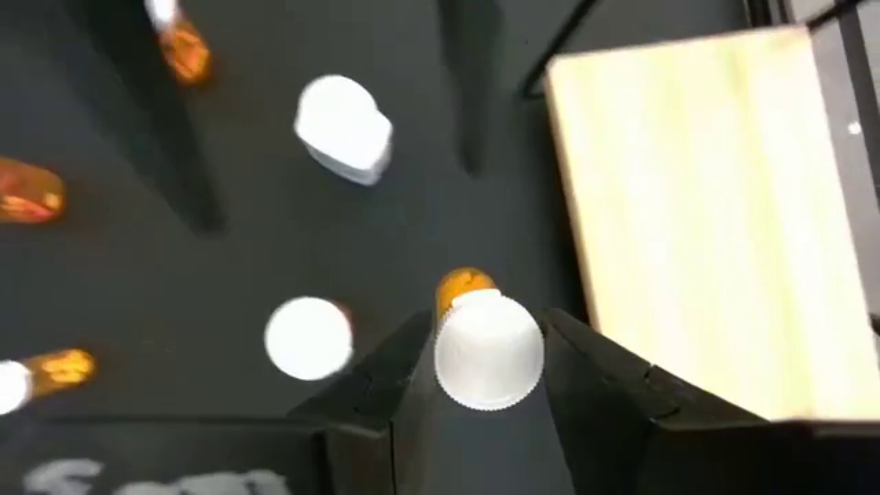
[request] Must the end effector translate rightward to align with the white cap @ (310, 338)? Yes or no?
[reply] No.
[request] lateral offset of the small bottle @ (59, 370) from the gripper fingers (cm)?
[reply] Left: 24.4 cm.
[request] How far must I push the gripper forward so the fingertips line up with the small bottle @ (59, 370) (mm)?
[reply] 130 mm.
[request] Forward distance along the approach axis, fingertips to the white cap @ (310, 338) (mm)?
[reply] 119 mm.
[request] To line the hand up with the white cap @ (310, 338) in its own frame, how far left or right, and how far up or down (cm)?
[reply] Left: 8.5 cm / down: 7.8 cm.
